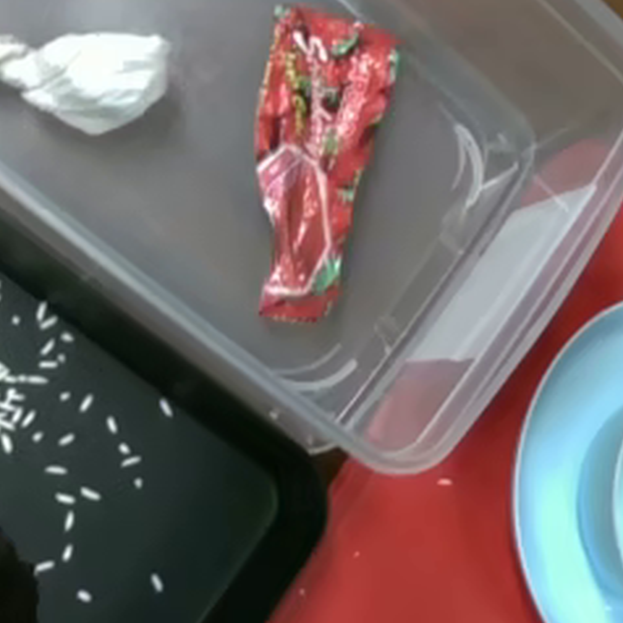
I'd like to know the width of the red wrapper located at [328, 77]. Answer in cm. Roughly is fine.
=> approximately 4cm
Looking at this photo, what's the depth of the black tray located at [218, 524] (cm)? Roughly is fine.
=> approximately 32cm
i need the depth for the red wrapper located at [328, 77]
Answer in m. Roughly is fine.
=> approximately 0.36m
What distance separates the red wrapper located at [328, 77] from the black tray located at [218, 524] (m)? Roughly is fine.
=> approximately 0.19m
